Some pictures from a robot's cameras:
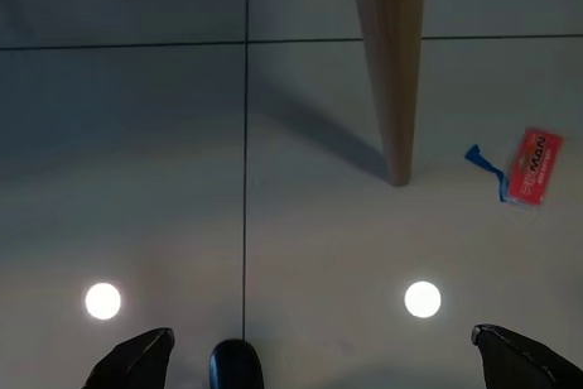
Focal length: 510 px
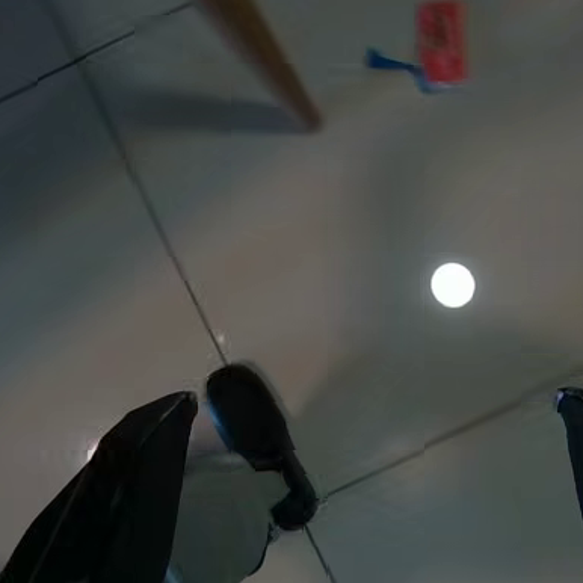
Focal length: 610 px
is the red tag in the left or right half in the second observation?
Right
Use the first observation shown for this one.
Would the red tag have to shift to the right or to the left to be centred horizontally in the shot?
Left
